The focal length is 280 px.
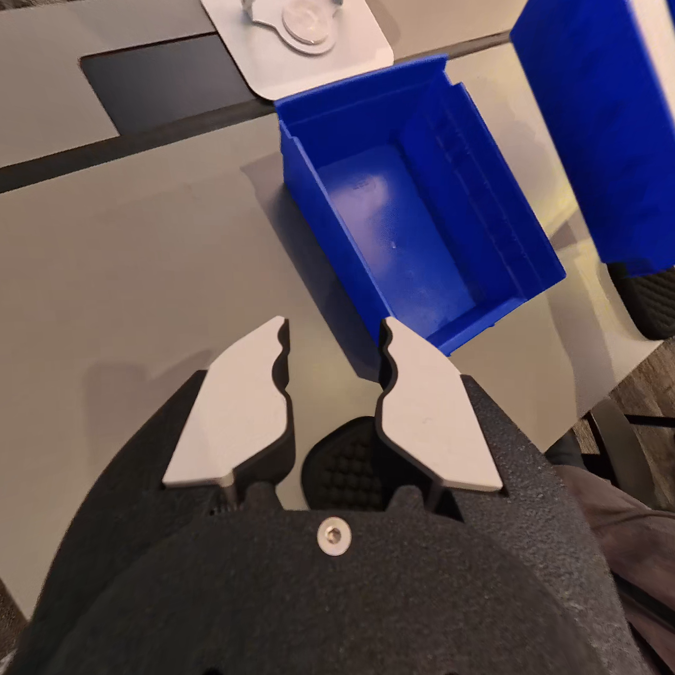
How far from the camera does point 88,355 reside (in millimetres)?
279

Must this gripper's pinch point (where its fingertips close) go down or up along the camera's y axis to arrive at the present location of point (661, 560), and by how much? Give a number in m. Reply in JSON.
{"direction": "down", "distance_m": 0.271}

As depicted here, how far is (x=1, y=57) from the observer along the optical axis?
0.289 m

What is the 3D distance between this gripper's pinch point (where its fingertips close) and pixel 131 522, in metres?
0.107

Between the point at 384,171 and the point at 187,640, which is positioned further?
the point at 384,171

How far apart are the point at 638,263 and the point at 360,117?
332 millimetres

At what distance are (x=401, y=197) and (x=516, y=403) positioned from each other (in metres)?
0.332

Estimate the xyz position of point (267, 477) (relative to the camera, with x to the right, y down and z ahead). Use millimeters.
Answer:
(-17, 35, 70)

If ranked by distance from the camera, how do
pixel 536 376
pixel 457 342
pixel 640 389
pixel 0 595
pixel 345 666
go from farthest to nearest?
1. pixel 640 389
2. pixel 0 595
3. pixel 536 376
4. pixel 457 342
5. pixel 345 666

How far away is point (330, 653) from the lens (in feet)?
0.124

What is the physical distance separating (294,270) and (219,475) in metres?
0.303

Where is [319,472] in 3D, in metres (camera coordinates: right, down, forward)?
(-0.020, 0.145, 0.305)

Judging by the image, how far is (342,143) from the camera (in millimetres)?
349

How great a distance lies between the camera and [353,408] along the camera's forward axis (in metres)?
0.342

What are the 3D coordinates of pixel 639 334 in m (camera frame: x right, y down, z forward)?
(0.515, -0.005, 0.483)

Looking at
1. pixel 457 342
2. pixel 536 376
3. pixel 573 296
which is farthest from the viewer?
pixel 573 296

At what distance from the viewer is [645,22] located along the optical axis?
0.242 meters

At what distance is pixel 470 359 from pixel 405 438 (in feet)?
1.188

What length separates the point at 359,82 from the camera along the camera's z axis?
0.281 metres

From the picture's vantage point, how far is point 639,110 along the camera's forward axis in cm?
22.9

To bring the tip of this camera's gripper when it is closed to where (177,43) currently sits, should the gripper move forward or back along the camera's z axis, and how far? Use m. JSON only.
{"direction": "forward", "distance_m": 0.193}

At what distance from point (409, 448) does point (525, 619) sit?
0.033 metres

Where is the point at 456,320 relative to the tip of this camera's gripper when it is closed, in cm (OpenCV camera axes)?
(16.3, -1.5, 24.1)

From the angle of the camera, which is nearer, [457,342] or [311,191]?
[311,191]

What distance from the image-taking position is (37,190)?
28.3 cm

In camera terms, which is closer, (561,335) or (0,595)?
(561,335)

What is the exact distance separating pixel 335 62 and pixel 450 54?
20.5 cm
